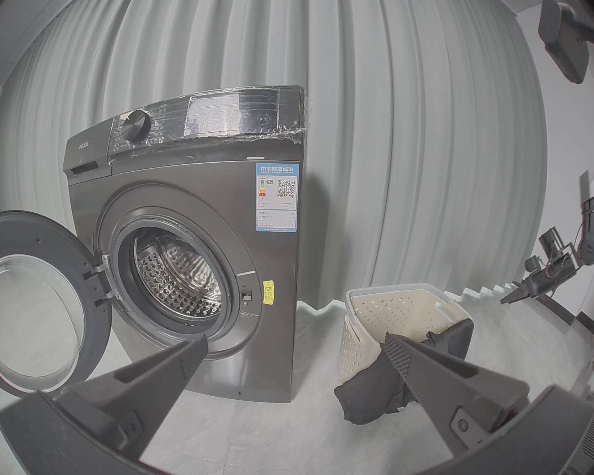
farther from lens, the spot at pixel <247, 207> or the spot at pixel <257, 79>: the spot at pixel <257, 79>
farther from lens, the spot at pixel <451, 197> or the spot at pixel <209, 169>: the spot at pixel <451, 197>
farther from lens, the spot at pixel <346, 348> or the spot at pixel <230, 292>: the spot at pixel <346, 348>
